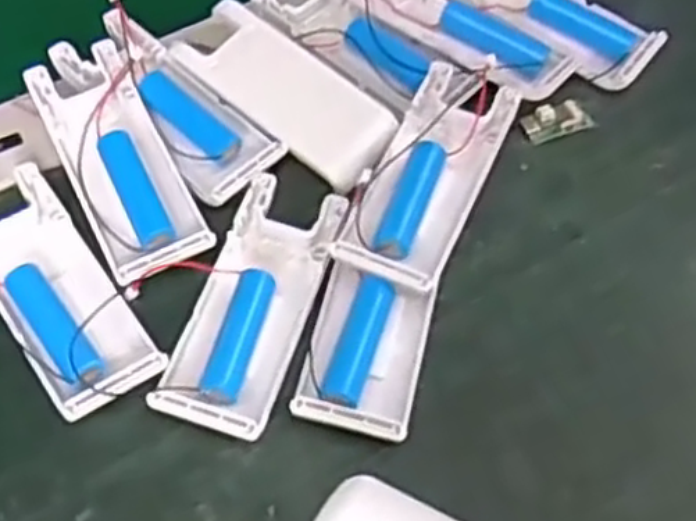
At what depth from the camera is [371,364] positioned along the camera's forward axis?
1.114ft

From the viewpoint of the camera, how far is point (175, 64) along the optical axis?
0.401 m

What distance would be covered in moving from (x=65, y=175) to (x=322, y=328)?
0.391ft

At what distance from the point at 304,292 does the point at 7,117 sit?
14.8 centimetres

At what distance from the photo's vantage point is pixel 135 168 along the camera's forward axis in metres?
0.364

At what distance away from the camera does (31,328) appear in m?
0.330

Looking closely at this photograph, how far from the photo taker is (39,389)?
12.75 inches

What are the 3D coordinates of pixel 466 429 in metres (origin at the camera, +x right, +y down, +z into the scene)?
(0.040, 0.058, 0.335)

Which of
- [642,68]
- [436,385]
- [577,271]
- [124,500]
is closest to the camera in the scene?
[124,500]

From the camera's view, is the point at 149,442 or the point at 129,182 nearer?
the point at 149,442

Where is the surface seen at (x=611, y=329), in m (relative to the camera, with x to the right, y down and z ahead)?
(0.098, 0.026, 0.366)

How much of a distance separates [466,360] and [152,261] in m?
0.119

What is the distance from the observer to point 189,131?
1.265 feet

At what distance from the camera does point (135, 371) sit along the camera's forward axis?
323mm

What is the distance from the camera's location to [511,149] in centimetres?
40.5

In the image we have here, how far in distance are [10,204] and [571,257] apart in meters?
0.218

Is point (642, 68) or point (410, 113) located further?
point (642, 68)

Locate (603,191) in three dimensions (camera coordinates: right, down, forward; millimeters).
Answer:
(104, -28, 399)

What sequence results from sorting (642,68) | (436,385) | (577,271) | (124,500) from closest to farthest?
(124,500) < (436,385) < (577,271) < (642,68)

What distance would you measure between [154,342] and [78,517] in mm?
65

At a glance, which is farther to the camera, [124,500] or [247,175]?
[247,175]

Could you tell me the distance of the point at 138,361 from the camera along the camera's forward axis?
0.325 meters

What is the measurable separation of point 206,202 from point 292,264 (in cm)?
4.4
